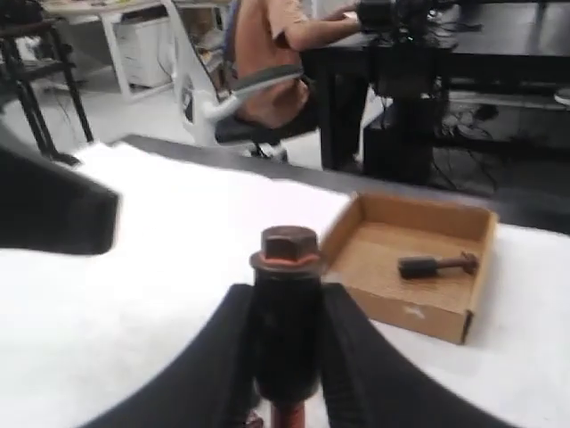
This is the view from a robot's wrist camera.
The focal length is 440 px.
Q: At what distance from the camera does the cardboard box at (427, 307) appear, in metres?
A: About 0.367 m.
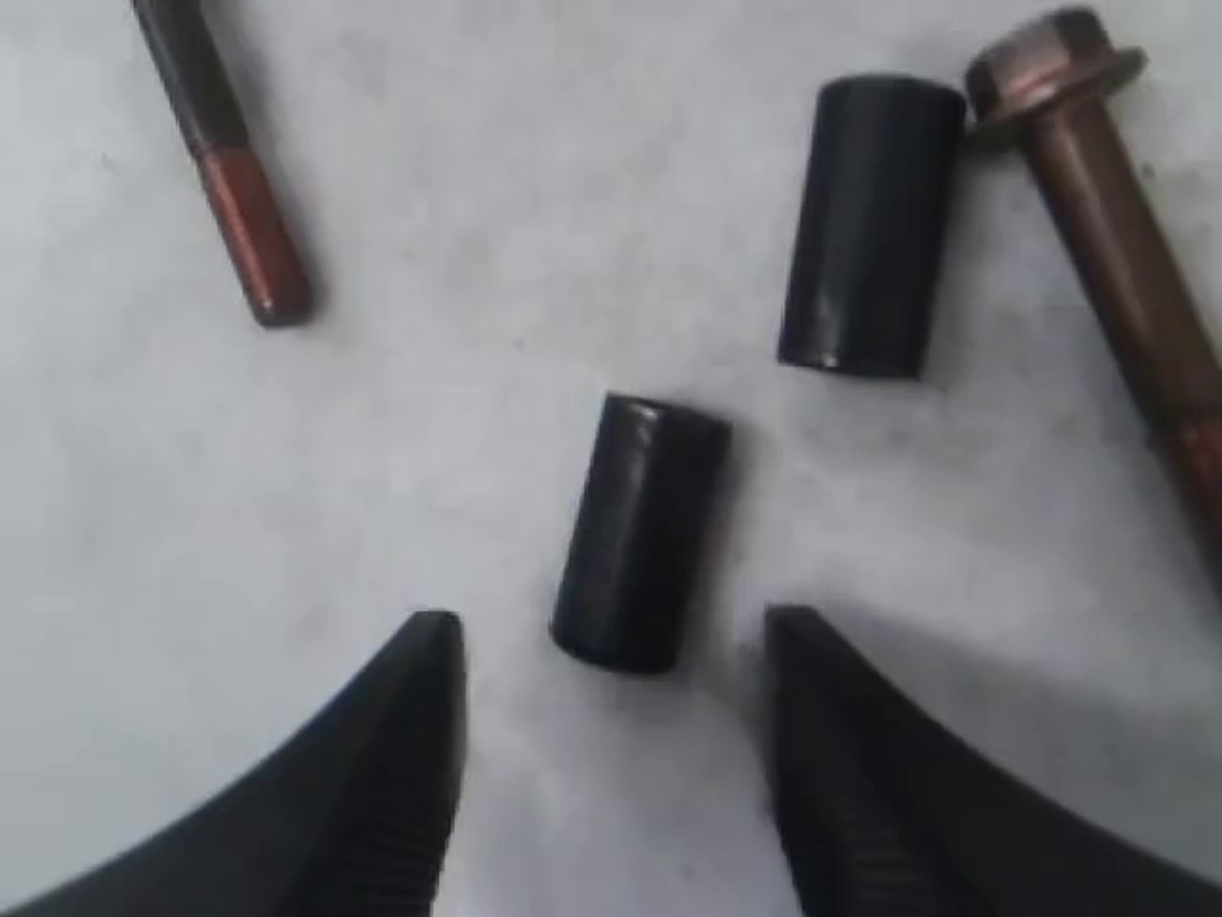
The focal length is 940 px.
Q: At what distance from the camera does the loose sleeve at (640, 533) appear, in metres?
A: About 0.117 m.
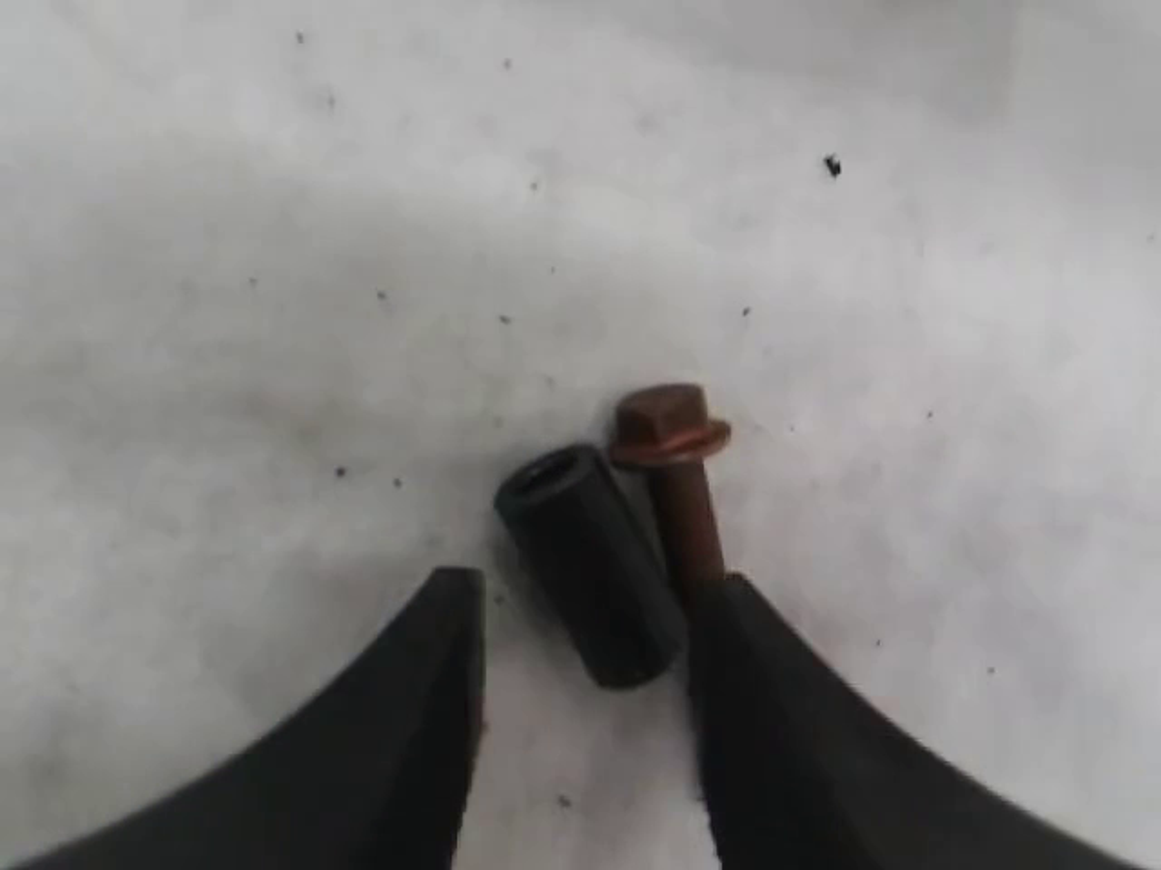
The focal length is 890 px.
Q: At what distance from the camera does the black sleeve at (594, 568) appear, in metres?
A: About 0.130 m.
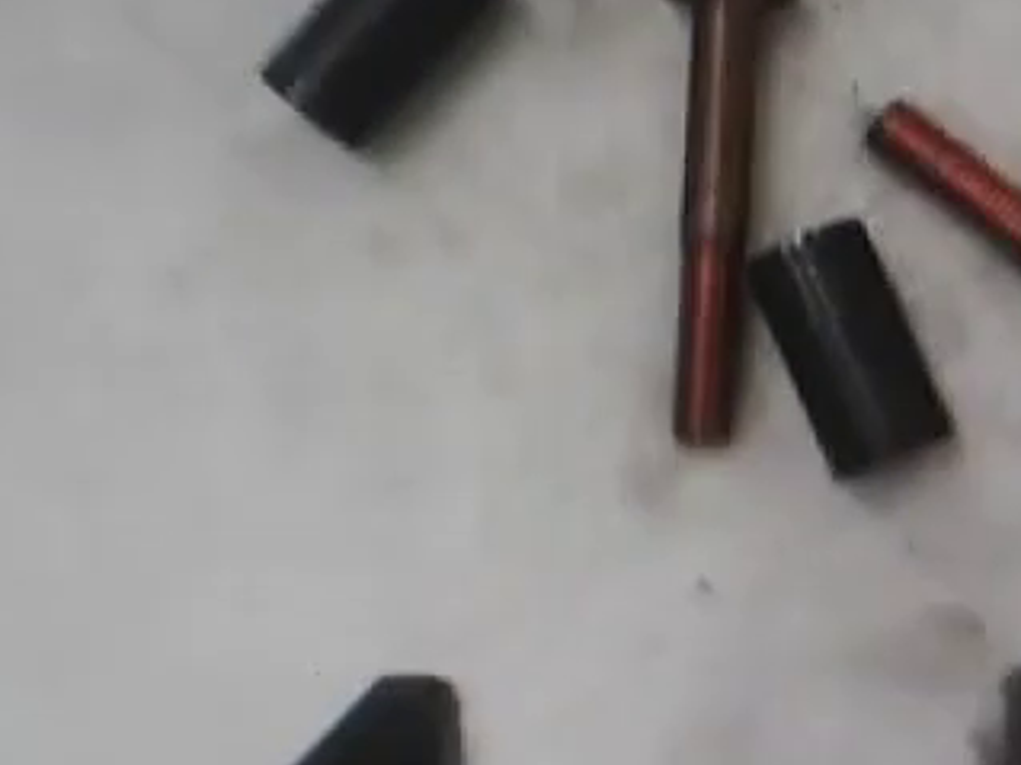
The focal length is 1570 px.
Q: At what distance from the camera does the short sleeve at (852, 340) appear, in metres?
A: About 0.209 m.
